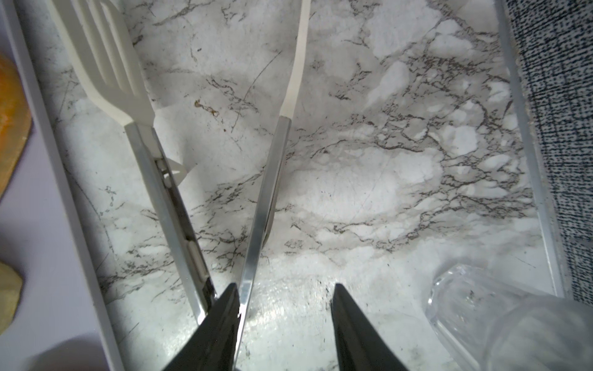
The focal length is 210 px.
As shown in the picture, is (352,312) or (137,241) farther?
(137,241)

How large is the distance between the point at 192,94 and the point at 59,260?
146 mm

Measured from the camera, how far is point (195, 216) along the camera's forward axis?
0.510ft

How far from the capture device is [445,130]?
0.530 feet

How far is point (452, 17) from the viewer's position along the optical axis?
15.8cm

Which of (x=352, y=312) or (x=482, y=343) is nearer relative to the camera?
(x=352, y=312)

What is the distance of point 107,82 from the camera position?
0.381 ft

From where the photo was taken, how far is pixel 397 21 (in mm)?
156

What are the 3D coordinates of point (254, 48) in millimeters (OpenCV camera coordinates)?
(-24, -89, 152)

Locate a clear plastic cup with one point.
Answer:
(481, 314)

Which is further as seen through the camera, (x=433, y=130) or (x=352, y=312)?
(x=433, y=130)

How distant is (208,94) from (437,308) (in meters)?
0.234

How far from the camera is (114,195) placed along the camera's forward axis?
15.1cm

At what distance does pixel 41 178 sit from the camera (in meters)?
0.144

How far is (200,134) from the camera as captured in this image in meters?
0.153

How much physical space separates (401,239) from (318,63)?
14.2 cm

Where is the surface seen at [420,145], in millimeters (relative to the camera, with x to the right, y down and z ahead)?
(103, -24, 161)

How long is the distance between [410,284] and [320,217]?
90 mm
